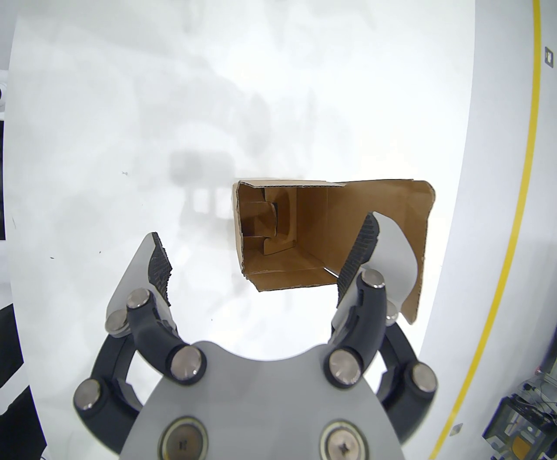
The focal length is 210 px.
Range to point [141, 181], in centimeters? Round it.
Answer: Estimated at 23 cm.
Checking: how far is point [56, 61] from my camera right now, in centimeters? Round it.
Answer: Around 20 cm.
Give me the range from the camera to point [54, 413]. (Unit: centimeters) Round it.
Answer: Its depth is about 25 cm.
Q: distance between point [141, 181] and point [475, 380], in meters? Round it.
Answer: Roughly 2.40 m in a straight line.
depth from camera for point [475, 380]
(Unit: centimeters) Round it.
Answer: Around 138 cm.
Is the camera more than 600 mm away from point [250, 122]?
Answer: No.
